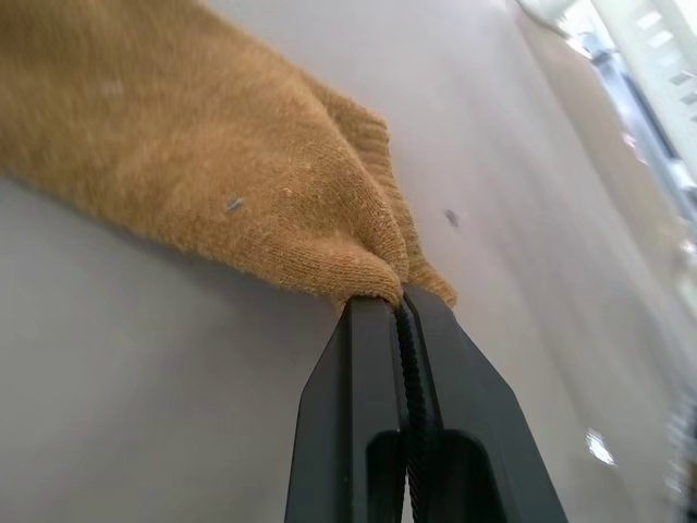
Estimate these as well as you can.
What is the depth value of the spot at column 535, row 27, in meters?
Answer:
0.452
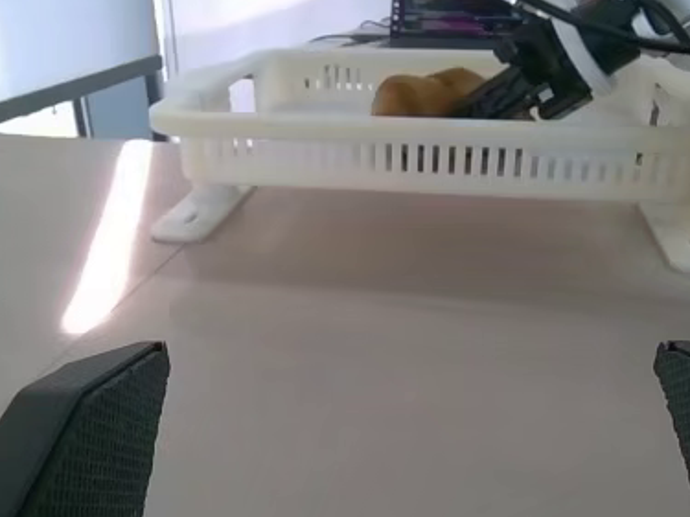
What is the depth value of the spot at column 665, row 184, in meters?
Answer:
0.399
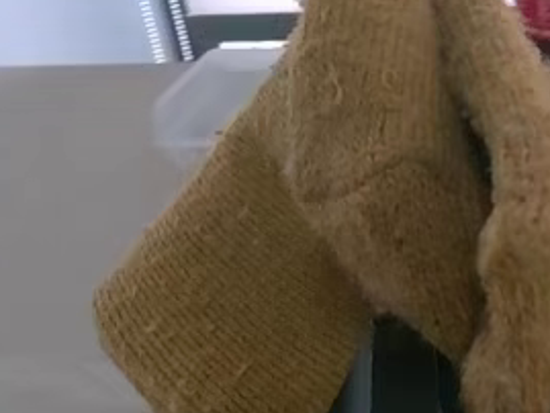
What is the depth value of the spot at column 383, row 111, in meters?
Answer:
0.075
